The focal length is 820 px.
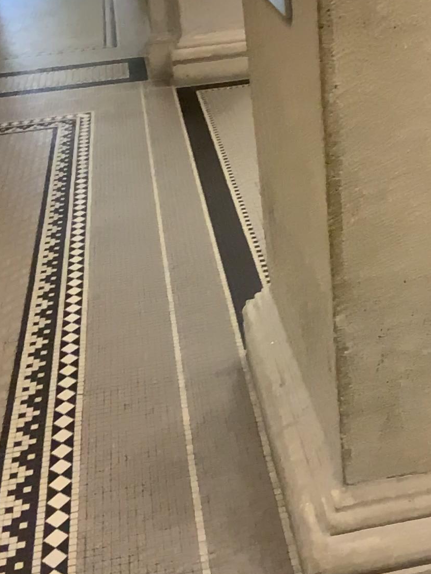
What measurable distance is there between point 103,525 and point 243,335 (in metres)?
0.81

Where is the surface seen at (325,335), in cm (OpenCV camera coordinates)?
(20, 9, 151)

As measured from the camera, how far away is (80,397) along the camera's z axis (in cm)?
251

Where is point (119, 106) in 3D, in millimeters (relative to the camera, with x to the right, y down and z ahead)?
(-569, -1070, 4898)

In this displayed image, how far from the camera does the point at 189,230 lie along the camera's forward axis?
11.1 ft

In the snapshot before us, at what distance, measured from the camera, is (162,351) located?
8.80 ft

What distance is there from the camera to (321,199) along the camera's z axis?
1.36 metres

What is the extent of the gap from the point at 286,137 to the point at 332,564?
2.81ft

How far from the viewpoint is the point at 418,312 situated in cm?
149

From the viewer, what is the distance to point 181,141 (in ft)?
14.1

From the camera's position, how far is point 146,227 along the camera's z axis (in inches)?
137

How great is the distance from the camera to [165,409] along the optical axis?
2.43 m

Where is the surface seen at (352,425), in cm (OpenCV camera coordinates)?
(27, 27, 163)

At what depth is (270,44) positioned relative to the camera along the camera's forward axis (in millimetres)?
1563
